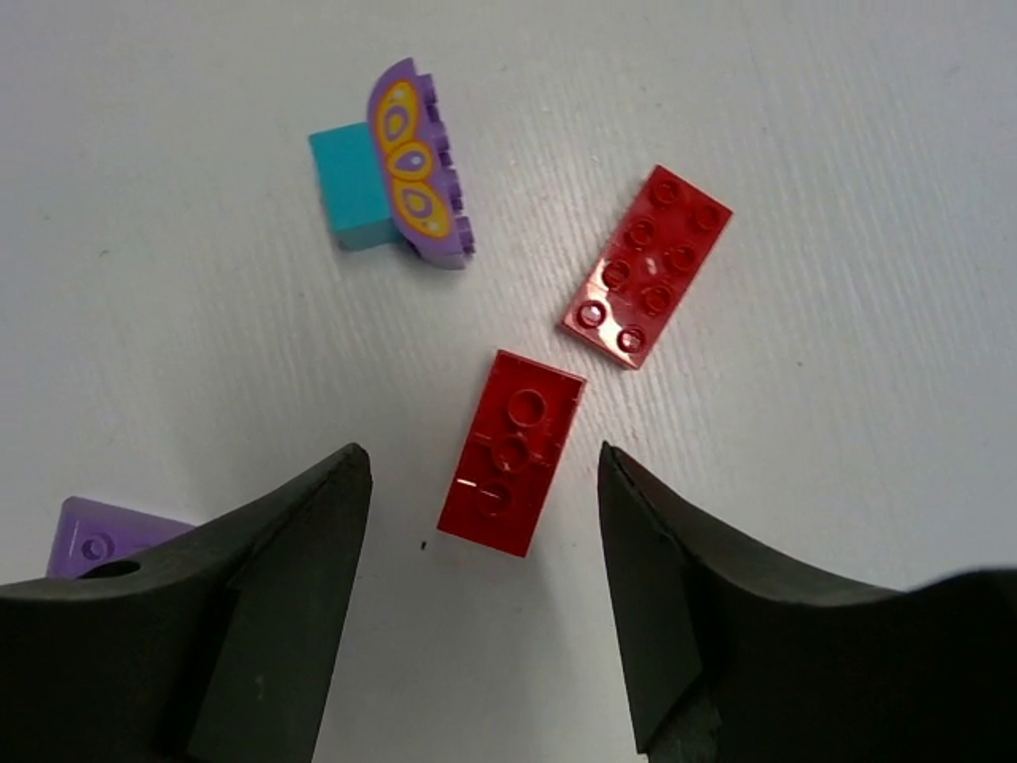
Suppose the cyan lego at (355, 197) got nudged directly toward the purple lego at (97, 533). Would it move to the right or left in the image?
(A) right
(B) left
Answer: B
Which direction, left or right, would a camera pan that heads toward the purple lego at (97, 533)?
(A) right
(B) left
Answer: B
